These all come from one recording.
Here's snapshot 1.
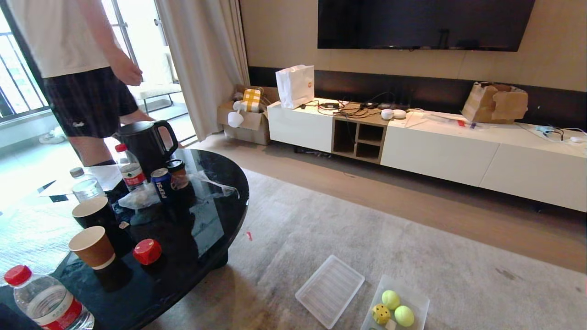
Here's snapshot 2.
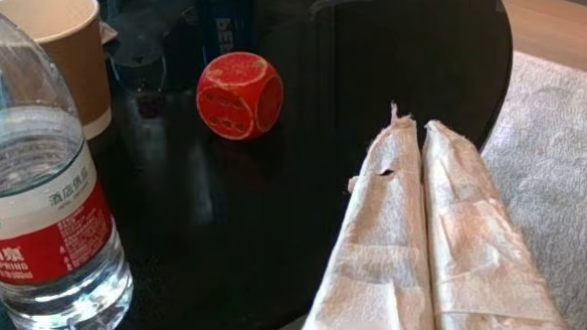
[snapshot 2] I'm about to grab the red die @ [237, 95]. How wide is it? 2.5 inches
